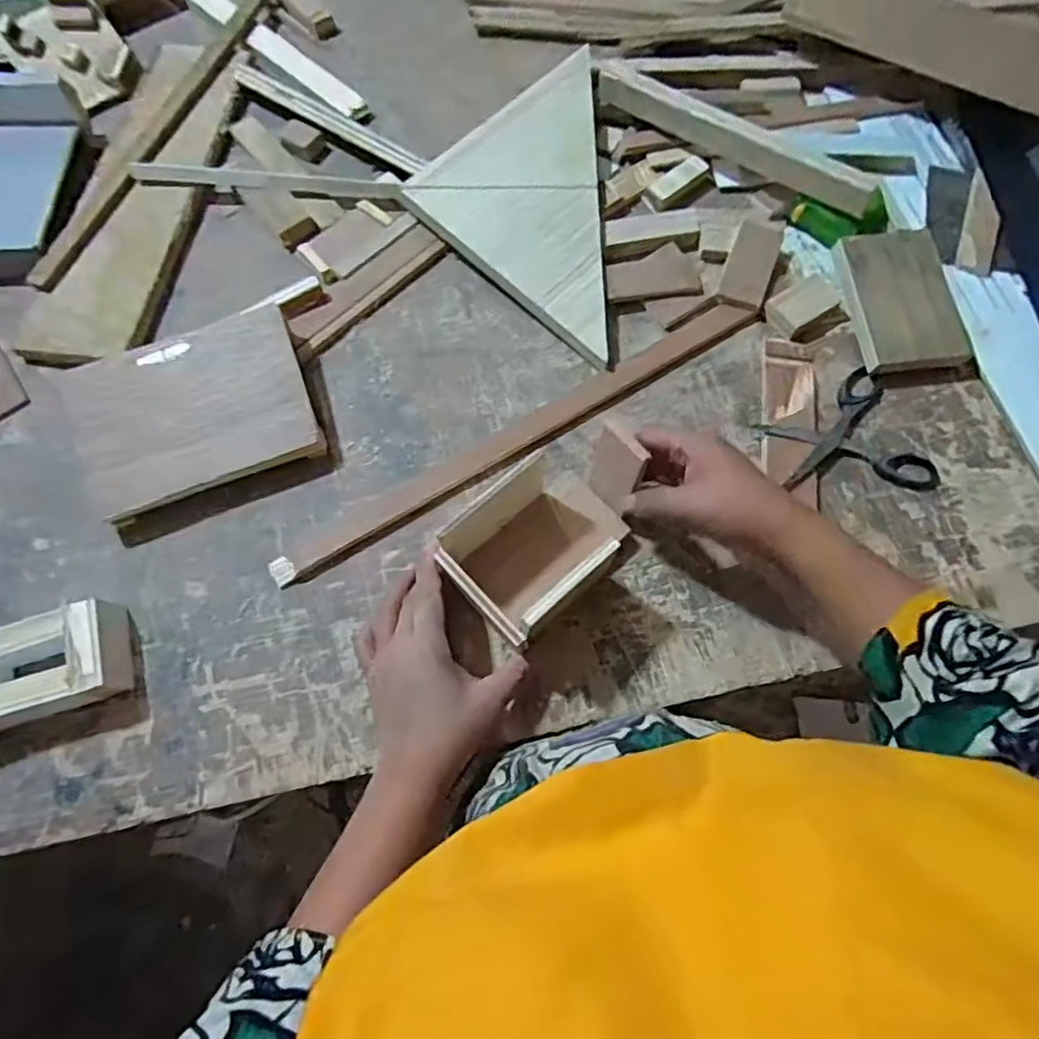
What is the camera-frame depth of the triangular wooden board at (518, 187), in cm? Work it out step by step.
Edges: (583, 46), (603, 369)
Real size across the line of sight ≈ 29.5 cm
Apparent size = √((603 - 583)² + (369 - 46)²) = 324 px
Focal length ≈ 620 px
Depth = focal length · real size / apparent size = 620 · 29.5 / 324 = 56.5 cm
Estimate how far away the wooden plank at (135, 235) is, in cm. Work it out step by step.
Edges: (237, 90), (18, 355)
Real size across the line of sight ≈ 32.5 cm
Apparent size = √((237 - 18)² + (355 - 90)²) = 344 px
Depth = focal length · real size / apparent size = 620 · 32.5 / 344 = 58.6 cm
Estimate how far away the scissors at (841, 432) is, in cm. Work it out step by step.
Edges: (858, 367), (928, 491)
Real size across the line of sight ≈ 11.5 cm
Apparent size = √((928 - 858)² + (491 - 367)²) = 142 px
Depth = focal length · real size / apparent size = 620 · 11.5 / 142 = 50.2 cm
